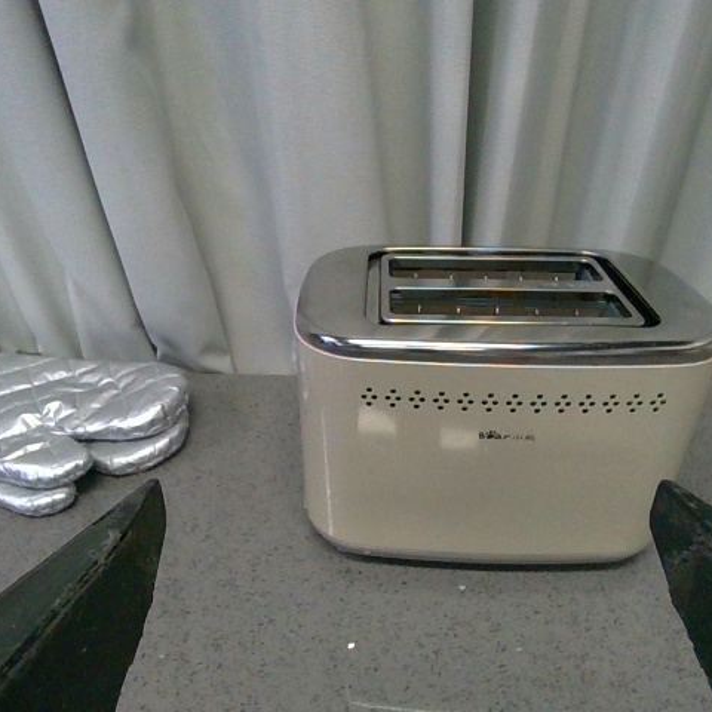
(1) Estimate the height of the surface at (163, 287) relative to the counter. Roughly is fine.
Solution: 106 millimeters
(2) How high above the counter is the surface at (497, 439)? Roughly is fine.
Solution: 120 millimeters
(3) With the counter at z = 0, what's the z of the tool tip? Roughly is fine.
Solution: 262 millimeters
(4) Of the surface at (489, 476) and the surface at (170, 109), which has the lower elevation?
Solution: the surface at (489, 476)
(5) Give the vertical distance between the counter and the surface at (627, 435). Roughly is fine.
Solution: 122 millimeters
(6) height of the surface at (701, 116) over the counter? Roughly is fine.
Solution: 248 millimeters
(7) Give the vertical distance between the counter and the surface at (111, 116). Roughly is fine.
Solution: 260 millimeters
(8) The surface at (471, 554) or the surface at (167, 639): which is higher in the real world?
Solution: the surface at (471, 554)
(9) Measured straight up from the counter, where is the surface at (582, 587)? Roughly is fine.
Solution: 0 millimeters
